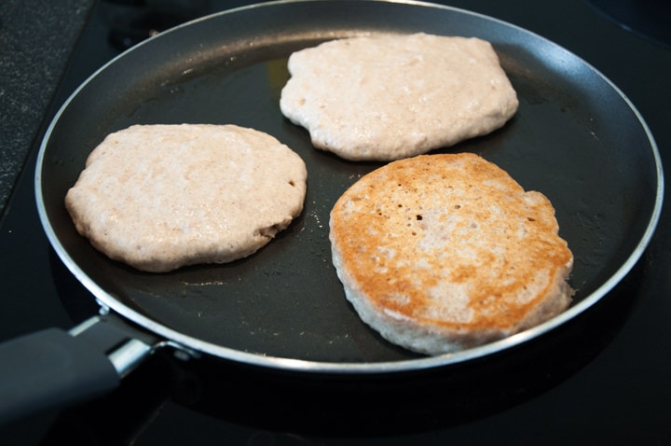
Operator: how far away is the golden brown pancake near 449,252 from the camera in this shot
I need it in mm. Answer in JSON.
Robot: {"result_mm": 417}
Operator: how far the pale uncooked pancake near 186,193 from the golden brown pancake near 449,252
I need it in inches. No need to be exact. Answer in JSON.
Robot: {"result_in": 5}
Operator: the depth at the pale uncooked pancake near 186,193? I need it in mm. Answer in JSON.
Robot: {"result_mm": 450}
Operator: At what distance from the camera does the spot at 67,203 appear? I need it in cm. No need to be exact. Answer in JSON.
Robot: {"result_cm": 45}
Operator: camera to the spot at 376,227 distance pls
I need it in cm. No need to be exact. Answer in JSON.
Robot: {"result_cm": 43}
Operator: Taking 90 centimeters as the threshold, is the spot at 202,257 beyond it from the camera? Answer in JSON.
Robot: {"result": false}
